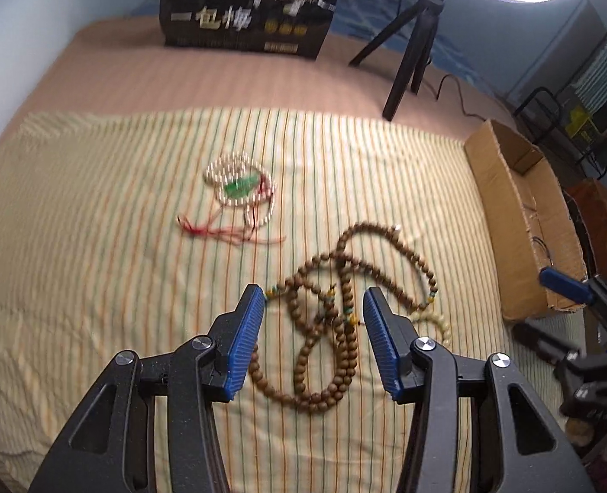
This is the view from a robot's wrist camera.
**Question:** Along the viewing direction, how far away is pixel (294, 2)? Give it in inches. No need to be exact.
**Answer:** Around 9 in.

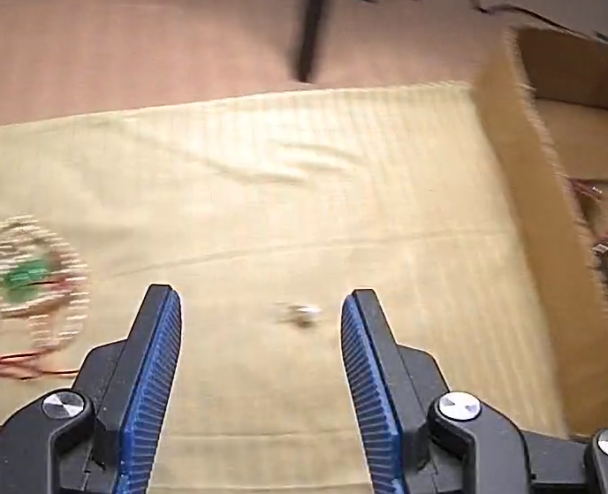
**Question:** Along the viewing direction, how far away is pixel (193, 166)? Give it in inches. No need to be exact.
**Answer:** Around 11 in.

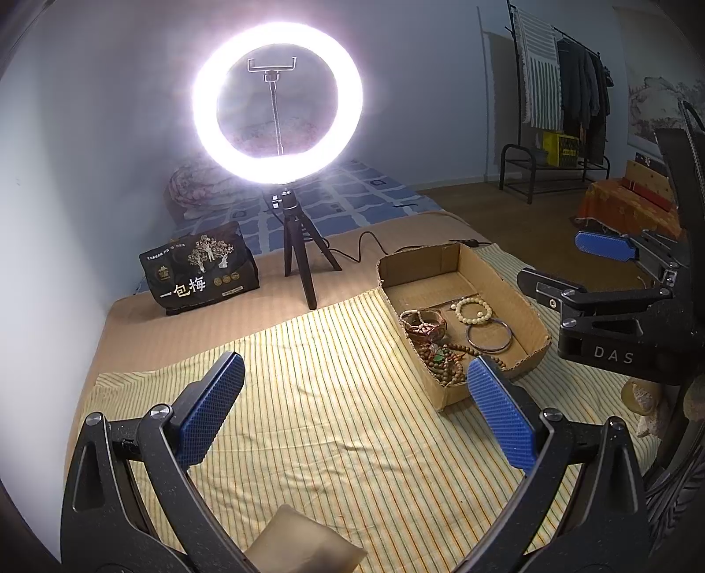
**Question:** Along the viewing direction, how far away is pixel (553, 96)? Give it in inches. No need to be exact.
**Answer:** Around 49 in.

